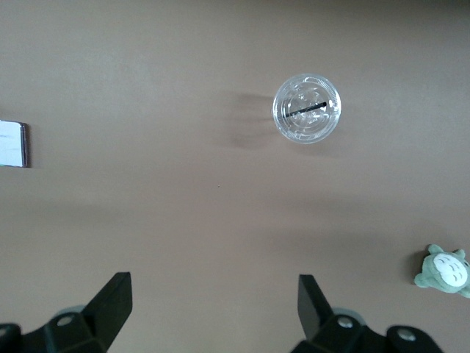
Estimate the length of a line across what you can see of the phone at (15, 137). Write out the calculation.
True size ~ 8.5 cm
Edges: (15, 121), (15, 166)
Apparent size = 166 - 121 = 45 px
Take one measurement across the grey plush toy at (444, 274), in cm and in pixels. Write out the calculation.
True size ~ 7.7 cm
Edges: (441, 290), (449, 252)
Apparent size = sqrt((449 - 441)**2 + (290 - 252)**2) = 39 px
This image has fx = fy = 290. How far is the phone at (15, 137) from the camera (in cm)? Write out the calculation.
Depth = focal length * true size / apparent size = 290 * 8.5 / 45 = 54.8 cm
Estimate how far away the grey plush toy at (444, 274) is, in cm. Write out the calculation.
Depth = focal length * true size / apparent size = 290 * 7.7 / 39 = 57.3 cm
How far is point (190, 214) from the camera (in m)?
0.58
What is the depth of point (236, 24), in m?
0.52
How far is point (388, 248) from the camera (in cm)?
59.1
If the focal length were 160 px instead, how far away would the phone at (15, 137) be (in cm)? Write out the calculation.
Depth = focal length * true size / apparent size = 160 * 8.5 / 45 = 30.2 cm
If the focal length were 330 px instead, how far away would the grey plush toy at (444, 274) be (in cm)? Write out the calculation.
Depth = focal length * true size / apparent size = 330 * 7.7 / 39 = 65.2 cm
